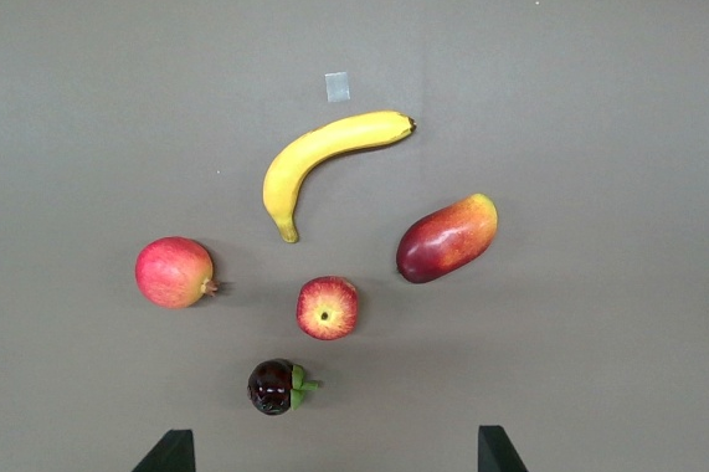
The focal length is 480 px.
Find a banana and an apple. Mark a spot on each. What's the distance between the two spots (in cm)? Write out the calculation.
Banana: pixel (381, 127), depth ≈ 50.1 cm
Apple: pixel (329, 297), depth ≈ 50.1 cm
Gap in the image plane ≈ 18.5 cm
Depth gap = 50.1 - 50.1 = 0.0 cm
Straight-line distance = sqrt(gap in the image plane^2 + depth gap^2) = sqrt(18.5^2 + 0.0^2) = 18.5 cm
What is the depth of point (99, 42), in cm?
52.3
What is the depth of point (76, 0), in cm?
51.7
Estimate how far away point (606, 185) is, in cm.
53.4
